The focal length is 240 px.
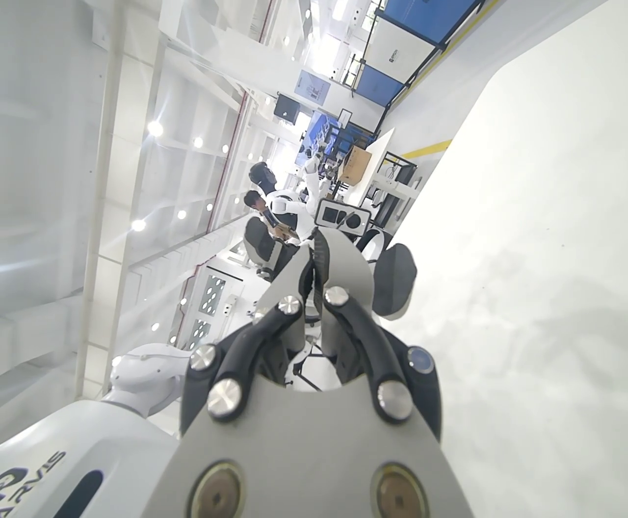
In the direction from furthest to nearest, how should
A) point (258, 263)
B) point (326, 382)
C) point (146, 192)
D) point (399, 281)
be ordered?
1. point (146, 192)
2. point (326, 382)
3. point (258, 263)
4. point (399, 281)

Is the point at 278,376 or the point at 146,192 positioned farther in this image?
the point at 146,192

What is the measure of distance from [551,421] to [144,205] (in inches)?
197.93

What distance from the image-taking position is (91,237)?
3.189 m

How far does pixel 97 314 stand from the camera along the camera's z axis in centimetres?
362.6

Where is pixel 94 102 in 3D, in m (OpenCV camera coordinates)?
(-2.811, -1.788, 2.696)

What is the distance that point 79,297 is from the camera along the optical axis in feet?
11.355

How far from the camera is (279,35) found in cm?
480.5

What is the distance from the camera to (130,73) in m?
2.779

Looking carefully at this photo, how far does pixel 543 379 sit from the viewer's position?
194mm

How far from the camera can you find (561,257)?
0.222 meters

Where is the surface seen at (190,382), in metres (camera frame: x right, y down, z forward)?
(-0.038, 0.040, 0.063)

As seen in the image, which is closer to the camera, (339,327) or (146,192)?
(339,327)

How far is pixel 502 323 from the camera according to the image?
0.249m

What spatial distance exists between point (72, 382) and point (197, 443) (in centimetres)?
624.1

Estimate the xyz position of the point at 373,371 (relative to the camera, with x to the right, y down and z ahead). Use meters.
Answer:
(0.015, 0.034, 0.060)

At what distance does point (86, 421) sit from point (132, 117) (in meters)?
3.939

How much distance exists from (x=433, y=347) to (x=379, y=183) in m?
1.439

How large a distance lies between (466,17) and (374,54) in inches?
52.79

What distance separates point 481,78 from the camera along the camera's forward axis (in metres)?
1.736

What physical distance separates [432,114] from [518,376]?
2881 millimetres

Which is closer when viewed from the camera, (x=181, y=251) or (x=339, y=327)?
(x=339, y=327)

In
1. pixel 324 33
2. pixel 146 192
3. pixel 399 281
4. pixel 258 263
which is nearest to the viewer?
pixel 399 281
